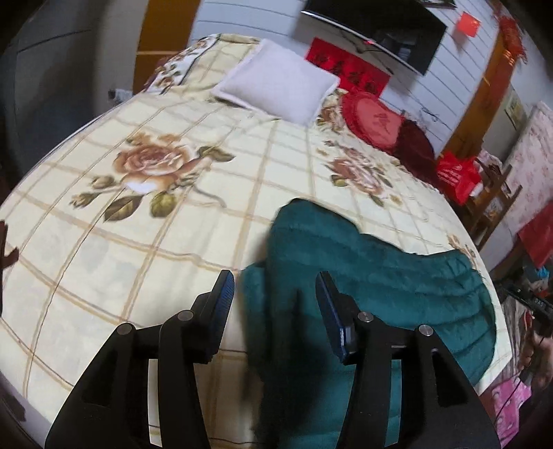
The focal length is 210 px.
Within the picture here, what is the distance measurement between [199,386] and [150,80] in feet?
3.209

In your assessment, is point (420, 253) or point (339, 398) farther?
point (420, 253)

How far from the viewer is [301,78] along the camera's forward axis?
69.2 cm

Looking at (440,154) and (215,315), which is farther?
(440,154)

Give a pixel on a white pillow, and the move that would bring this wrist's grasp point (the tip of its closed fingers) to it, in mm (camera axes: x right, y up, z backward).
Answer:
[280, 90], offset (24, 539, -543)

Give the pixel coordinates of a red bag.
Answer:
(456,176)

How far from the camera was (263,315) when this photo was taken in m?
0.168

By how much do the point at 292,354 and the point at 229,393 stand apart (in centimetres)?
9.2

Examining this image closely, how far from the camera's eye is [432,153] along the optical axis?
112.2cm

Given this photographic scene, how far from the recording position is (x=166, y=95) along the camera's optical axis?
55.2 cm

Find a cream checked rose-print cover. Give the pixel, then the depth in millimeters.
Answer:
(155, 214), 263 millimeters

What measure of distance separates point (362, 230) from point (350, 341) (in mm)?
353

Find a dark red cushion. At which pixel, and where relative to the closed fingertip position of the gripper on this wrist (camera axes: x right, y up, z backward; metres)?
(414,145), offset (0.890, 0.545, -0.927)

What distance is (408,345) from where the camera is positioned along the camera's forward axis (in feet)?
0.201

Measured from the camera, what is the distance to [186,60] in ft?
2.055

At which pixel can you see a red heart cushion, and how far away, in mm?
[373,121], 977 mm

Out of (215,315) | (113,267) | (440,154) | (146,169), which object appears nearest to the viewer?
(215,315)

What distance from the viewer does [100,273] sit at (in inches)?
7.12

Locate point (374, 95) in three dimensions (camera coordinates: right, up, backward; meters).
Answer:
(0.593, 0.773, -0.977)

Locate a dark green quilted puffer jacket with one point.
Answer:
(380,286)

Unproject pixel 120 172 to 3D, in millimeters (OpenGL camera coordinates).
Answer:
(-266, 94, -292)

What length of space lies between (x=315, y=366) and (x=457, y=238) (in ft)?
2.608

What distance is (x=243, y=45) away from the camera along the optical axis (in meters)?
0.703
